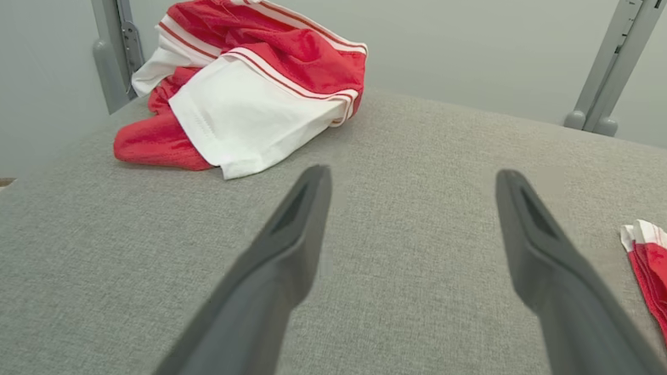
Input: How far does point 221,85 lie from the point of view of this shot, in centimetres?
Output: 36.5cm
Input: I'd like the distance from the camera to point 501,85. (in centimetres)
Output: 79.6cm
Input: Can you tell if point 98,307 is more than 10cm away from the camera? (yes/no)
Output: Yes
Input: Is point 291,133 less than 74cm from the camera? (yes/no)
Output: Yes
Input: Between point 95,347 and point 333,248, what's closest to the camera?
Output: Point 95,347
